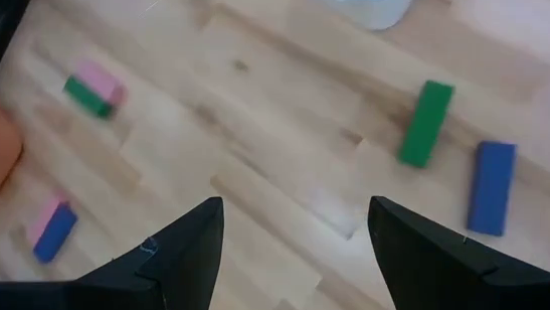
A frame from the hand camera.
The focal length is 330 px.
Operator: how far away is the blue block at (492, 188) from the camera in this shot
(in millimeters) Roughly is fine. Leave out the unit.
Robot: 261
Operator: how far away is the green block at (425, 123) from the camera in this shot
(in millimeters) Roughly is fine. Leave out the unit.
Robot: 280
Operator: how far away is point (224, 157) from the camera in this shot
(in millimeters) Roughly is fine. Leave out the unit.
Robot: 358
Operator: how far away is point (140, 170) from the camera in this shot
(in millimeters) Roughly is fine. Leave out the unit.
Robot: 394
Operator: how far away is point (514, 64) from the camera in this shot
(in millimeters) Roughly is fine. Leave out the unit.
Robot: 274
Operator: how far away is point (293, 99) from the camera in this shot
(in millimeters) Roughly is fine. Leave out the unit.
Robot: 337
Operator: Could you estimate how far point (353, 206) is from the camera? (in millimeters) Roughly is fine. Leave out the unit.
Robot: 309
